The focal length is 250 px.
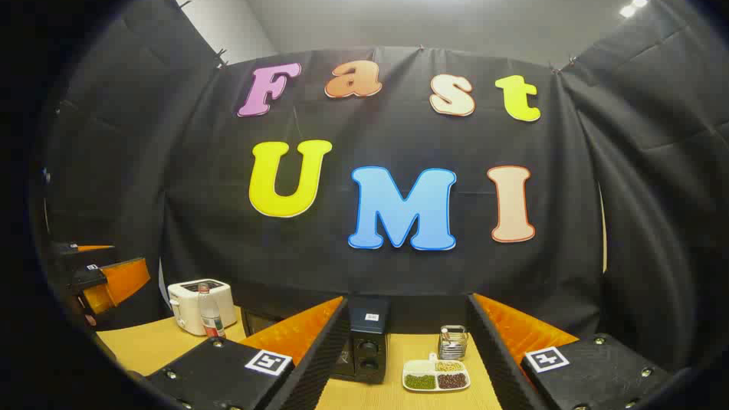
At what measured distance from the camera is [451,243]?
0.784 m

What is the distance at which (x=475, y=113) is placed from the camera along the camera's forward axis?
0.891 meters

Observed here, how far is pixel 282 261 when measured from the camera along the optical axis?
85.6 cm

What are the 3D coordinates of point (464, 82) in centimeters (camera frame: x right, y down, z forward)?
(44.1, -64.5, 93.1)

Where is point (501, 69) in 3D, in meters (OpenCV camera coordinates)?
(0.685, -0.813, 0.950)

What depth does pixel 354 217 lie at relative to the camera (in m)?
0.862

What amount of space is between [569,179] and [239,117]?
4.910 feet

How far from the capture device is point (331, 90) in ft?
3.248

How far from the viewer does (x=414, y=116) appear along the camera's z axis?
0.911 meters

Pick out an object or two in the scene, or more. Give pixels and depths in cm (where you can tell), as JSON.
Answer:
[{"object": "white toaster", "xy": [190, 308]}, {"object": "oven", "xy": [366, 349], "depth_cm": 43.6}, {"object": "metal holder", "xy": [453, 342]}]

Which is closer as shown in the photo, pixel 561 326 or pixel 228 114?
pixel 561 326

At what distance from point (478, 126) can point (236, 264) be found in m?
1.150

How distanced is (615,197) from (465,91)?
87.7 centimetres

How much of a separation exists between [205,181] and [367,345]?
0.918 metres

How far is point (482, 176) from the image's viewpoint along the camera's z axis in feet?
2.708

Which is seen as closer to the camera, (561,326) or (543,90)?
(561,326)

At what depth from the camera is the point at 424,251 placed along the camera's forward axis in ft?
2.634
